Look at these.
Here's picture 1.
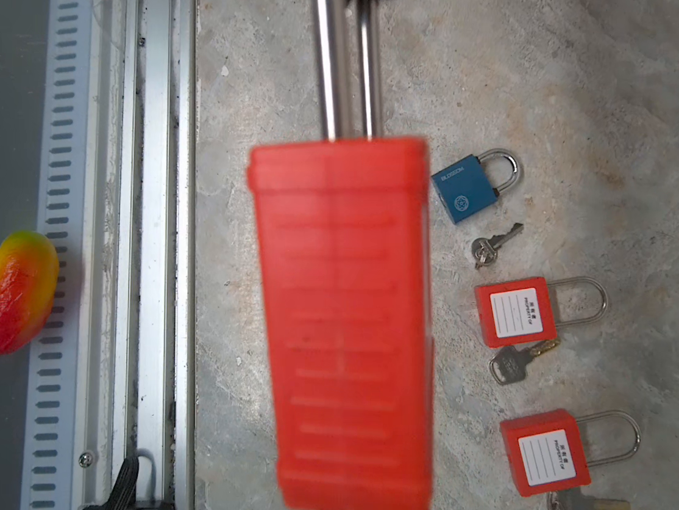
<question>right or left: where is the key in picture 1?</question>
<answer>right</answer>
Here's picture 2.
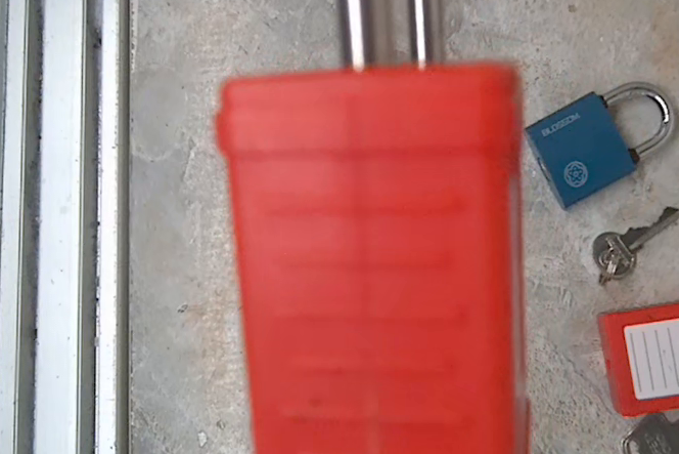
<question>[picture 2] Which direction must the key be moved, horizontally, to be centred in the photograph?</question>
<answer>left</answer>
